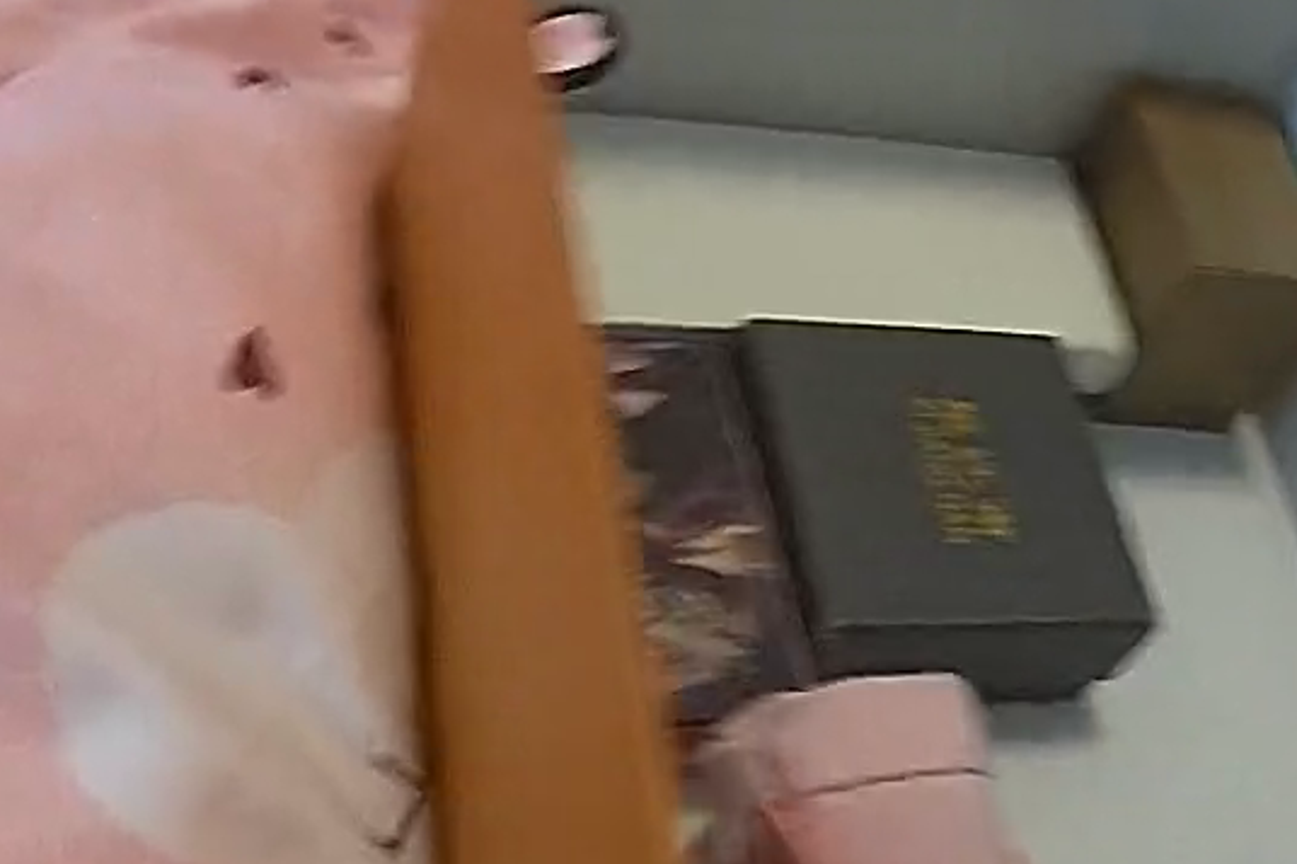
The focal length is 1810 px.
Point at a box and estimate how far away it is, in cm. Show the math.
Pixel: (957, 536)
Edges: (905, 327), (999, 700)
Size in the image = √((999 - 905)² + (700 - 327)²) = 385 px
Physical size ≈ 8.0 cm
Distance = focal length · physical size / size in the image = 1810 · 8.0 / 385 = 37.6 cm
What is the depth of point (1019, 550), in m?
0.353
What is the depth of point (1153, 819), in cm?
36.6
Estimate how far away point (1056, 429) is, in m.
0.375
